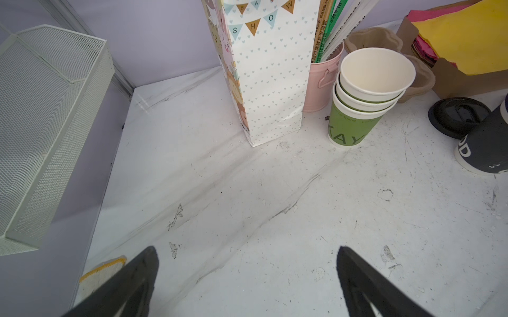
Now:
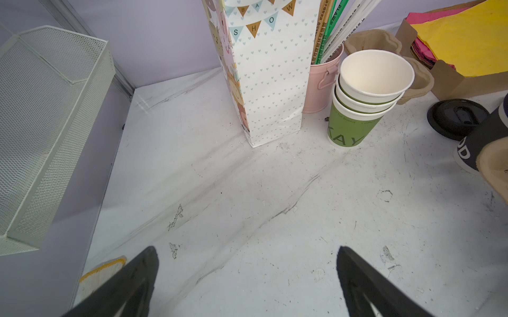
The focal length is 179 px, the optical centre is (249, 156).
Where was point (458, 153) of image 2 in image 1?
[459, 151]
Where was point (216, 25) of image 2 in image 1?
[215, 23]
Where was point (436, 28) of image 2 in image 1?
[438, 26]
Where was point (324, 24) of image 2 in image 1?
[324, 22]
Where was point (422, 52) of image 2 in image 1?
[423, 50]
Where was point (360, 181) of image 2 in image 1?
[361, 181]
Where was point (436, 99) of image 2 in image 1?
[438, 97]
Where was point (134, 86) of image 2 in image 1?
[134, 86]
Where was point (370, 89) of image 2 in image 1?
[371, 88]
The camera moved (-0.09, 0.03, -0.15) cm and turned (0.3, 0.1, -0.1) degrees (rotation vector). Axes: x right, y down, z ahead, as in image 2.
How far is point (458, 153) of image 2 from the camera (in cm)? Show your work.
Same point in image 1: (459, 151)
Lens distortion: small
Corrected for the turn = (459, 151) rotated by (-0.3, -0.1, 0.1) degrees = (458, 152)
Shift in y = 152 - 153 = -1 px, too small to triangulate
Depth by eye ≈ 30.7 cm
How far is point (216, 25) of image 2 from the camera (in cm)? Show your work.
Same point in image 1: (215, 23)
Lens distortion: small, but non-square pixels can throw off triangulation
Depth by eye ≈ 23.1 cm
